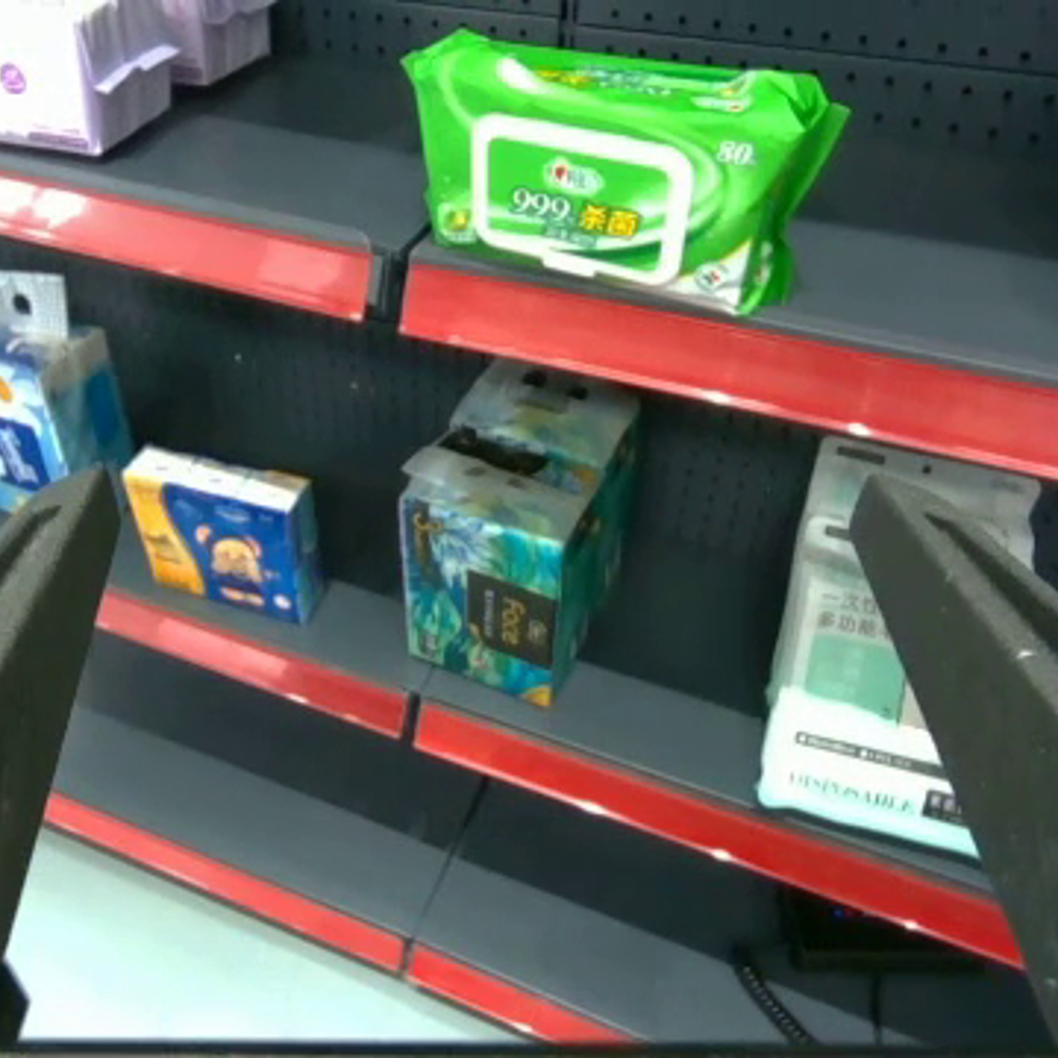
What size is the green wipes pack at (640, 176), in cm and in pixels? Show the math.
True size ~ 18.8 cm
Opposite edges: (425, 150), (804, 197)
Size in the image = sqrt((804 - 425)**2 + (197 - 150)**2) = 382 px
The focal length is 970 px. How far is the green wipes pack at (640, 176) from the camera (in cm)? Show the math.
Depth = focal length * true size / size in the image = 970 * 18.8 / 382 = 47.7 cm
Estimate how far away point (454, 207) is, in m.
0.52
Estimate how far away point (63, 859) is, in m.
1.10
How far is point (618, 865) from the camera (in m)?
1.05
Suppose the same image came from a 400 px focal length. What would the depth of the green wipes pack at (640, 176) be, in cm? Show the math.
Depth = focal length * true size / size in the image = 400 * 18.8 / 382 = 19.7 cm
